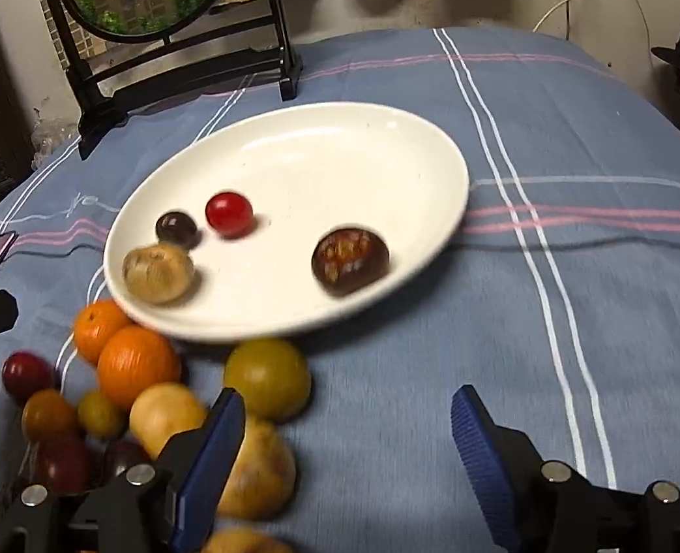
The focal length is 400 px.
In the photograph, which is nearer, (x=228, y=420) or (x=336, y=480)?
(x=228, y=420)

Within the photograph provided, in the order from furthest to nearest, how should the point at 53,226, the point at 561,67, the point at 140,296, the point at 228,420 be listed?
the point at 561,67 > the point at 53,226 > the point at 140,296 > the point at 228,420

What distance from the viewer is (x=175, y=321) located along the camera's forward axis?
210mm

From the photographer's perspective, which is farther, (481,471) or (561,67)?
(561,67)

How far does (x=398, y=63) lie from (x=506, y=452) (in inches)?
19.67

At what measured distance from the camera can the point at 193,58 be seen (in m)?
1.095

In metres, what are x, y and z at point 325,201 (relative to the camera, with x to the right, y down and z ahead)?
(-0.010, -0.054, 0.284)

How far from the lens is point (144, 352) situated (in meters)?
0.177

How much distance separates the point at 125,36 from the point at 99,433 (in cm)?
55.6

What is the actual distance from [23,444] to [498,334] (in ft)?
0.975

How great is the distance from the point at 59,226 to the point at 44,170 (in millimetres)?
251

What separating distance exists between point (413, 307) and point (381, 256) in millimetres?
31

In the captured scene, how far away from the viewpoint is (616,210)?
22.0cm

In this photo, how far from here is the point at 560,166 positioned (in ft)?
0.863

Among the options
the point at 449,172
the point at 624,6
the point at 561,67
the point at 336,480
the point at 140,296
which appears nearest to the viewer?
the point at 336,480

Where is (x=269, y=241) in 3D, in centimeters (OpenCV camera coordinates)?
(-4.7, -2.3, 26.3)

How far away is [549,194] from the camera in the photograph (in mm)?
245

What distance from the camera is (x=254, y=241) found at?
0.874 feet

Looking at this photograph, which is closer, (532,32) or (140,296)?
(140,296)

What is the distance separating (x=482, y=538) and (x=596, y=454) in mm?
61

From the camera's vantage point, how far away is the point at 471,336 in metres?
0.188

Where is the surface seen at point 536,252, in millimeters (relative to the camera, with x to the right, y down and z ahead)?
(115, -15, 214)

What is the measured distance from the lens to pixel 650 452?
124mm
